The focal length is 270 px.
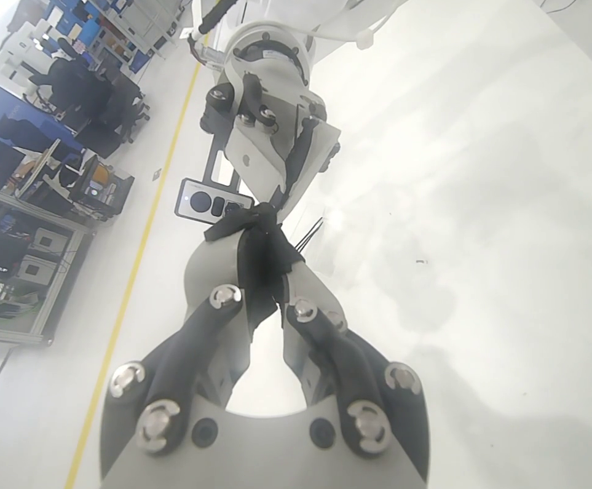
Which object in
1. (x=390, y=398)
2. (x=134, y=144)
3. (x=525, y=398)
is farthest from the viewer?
(x=134, y=144)

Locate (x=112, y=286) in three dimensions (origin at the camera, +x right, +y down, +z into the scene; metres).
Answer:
(-1.556, 0.355, 2.167)

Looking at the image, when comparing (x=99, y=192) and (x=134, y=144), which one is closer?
(x=99, y=192)

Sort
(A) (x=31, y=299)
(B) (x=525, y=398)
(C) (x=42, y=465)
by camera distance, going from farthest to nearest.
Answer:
(A) (x=31, y=299), (C) (x=42, y=465), (B) (x=525, y=398)

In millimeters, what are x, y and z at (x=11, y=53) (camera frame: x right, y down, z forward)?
(-3550, -2374, 2990)

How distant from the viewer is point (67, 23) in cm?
390.6

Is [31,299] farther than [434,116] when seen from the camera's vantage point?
Yes

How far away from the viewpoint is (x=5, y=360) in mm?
2859

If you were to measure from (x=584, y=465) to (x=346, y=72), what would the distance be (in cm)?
61.1

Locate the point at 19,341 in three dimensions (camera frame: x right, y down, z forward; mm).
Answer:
(-2483, 867, 2224)

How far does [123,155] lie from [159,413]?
4.428m

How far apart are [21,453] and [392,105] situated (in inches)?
126.33

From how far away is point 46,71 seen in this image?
3.183 m

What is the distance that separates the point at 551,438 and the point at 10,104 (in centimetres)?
501.4

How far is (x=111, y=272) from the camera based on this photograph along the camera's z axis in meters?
2.297

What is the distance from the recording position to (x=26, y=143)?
8.719ft

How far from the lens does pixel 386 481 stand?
5.7cm

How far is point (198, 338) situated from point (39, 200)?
351.6 centimetres

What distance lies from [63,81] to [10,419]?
3.720 metres

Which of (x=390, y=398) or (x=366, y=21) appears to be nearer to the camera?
(x=390, y=398)

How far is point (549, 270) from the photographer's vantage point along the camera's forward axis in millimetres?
274

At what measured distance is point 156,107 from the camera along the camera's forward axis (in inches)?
139.57

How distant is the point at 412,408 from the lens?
0.234 ft
